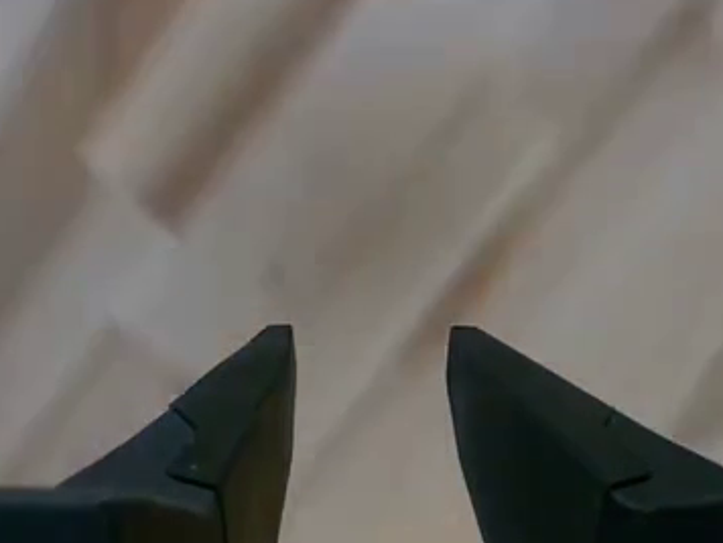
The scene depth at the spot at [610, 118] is 23.4 centimeters.
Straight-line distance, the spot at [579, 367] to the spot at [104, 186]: 18.6 centimeters.
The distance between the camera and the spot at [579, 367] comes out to 24.9 centimeters.
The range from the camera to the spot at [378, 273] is 24.1 centimeters.
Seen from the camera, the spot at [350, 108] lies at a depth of 23.0 centimeters.
